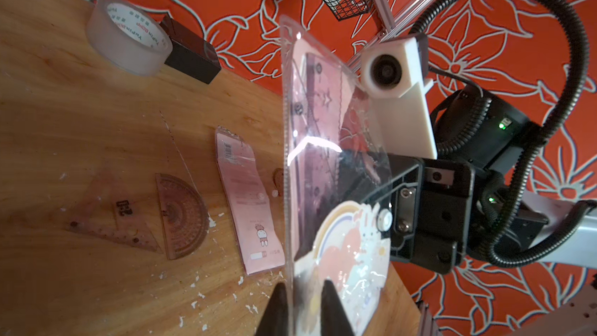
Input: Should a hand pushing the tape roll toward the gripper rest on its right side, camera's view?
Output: no
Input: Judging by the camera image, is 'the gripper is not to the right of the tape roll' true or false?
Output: false
